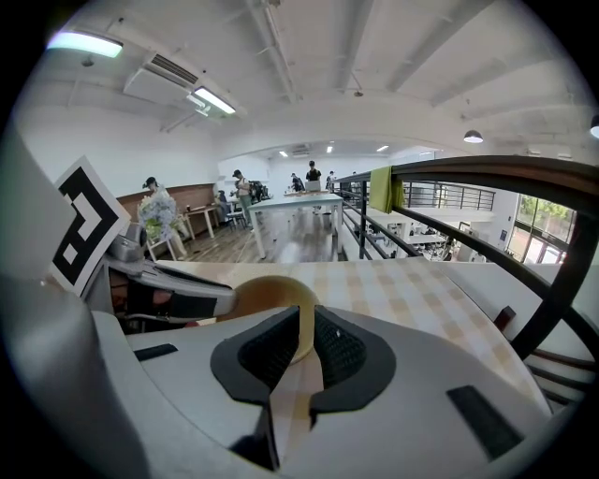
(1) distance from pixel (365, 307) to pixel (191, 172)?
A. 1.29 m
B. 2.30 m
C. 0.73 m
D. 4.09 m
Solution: D. 4.09 m
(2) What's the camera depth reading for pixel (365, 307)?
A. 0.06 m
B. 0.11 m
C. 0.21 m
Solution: C. 0.21 m
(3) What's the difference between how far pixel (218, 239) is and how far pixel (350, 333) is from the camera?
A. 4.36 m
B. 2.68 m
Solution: B. 2.68 m
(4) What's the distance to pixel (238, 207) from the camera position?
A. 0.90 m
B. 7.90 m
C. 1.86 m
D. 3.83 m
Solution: D. 3.83 m
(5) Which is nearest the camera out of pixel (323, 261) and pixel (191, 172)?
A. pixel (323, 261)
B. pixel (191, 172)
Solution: A. pixel (323, 261)
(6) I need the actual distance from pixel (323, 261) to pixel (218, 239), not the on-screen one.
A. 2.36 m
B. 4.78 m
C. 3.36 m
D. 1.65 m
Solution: A. 2.36 m
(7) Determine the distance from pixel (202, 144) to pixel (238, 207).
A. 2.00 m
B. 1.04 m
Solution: A. 2.00 m
